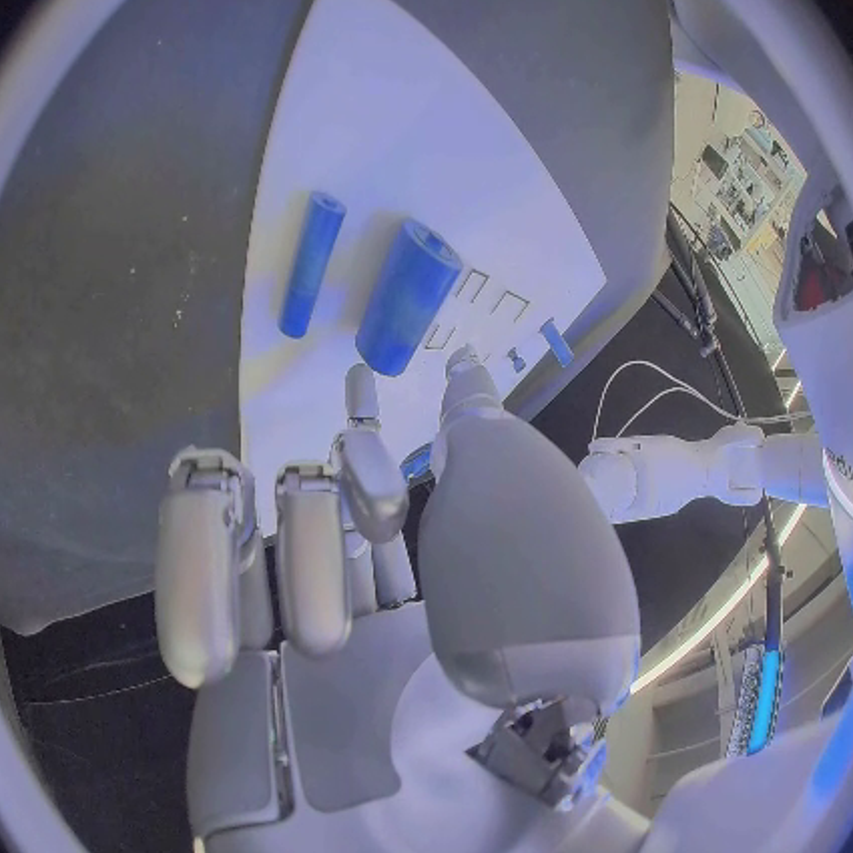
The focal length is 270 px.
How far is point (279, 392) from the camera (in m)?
0.149
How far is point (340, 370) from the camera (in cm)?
16.7
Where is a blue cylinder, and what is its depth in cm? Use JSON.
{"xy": [420, 267], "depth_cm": 10.5}
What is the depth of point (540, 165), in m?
0.116
